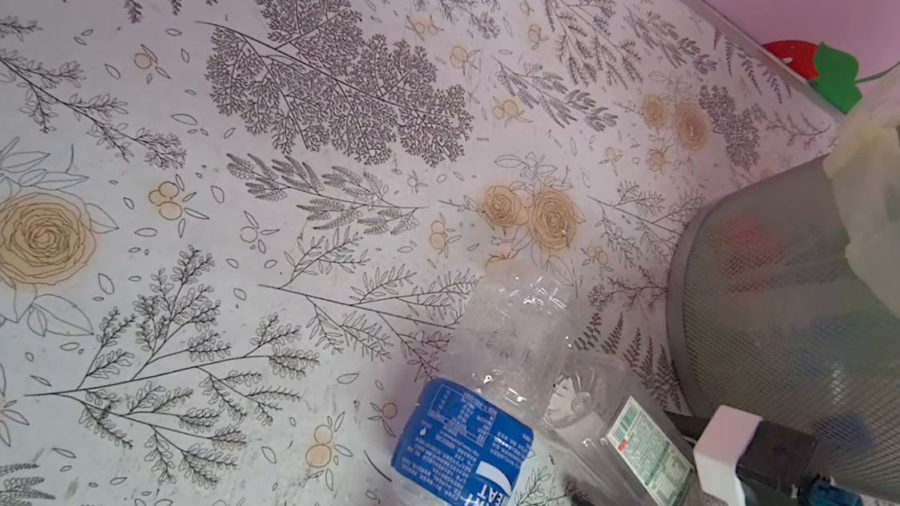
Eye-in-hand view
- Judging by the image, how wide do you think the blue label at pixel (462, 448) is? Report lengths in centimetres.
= 6.0
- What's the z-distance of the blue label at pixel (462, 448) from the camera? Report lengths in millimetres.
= 258
